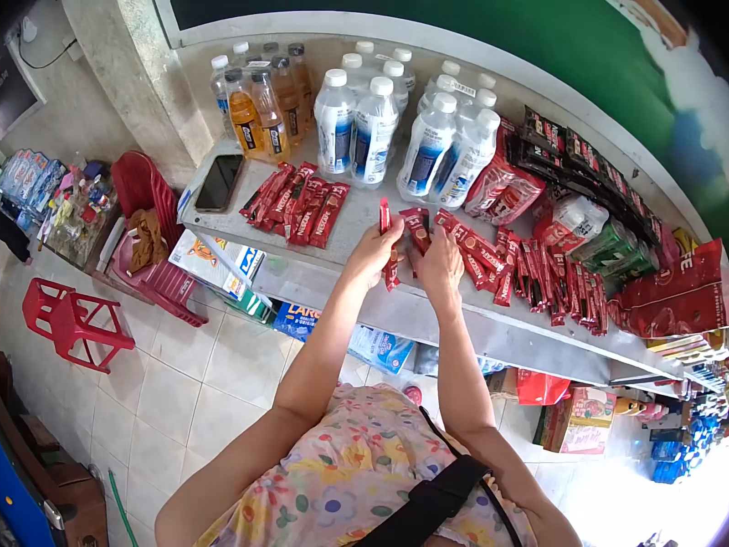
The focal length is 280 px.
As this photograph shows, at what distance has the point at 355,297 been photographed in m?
0.364

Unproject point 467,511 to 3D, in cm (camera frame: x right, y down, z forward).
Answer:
(8.8, 19.0, 15.4)

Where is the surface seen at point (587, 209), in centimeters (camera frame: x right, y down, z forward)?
(42.0, -12.9, 39.1)

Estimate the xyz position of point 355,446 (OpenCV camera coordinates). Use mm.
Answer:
(-7, 160, 224)

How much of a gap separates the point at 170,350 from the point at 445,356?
1503mm

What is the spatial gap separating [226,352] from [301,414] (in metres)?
1.155

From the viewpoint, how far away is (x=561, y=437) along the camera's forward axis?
102.5 centimetres

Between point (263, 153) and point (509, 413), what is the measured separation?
166.9cm

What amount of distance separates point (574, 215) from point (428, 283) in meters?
0.333

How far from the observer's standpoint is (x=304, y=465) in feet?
0.633

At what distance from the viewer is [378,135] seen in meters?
0.378

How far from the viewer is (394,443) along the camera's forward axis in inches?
9.66

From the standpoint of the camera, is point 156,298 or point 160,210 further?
point 156,298

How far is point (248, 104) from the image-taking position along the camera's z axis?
40.6 centimetres

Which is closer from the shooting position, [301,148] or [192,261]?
[301,148]

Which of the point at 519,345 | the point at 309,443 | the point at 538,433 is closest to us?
the point at 309,443

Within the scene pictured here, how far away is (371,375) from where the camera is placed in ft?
4.325

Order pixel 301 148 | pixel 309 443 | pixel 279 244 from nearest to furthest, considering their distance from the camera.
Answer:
1. pixel 309 443
2. pixel 279 244
3. pixel 301 148

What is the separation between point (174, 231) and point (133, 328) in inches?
38.29

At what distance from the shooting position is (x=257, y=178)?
19.97 inches

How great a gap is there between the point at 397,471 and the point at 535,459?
181.5cm

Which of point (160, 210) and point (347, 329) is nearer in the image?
point (347, 329)

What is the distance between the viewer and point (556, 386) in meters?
0.941
